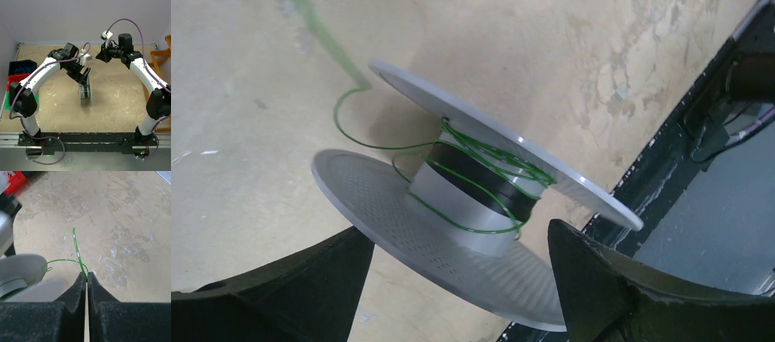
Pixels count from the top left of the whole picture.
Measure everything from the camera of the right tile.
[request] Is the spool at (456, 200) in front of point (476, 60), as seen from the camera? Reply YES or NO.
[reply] YES
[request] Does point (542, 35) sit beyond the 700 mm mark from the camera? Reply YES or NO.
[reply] NO
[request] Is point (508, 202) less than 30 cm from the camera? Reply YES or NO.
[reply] YES
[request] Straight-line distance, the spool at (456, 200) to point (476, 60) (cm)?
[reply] I'd say 17.1 cm.
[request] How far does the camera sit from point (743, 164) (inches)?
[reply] Point (743, 164) sits about 19.5 in away.
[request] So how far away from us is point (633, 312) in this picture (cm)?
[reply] Close to 6.9 cm.
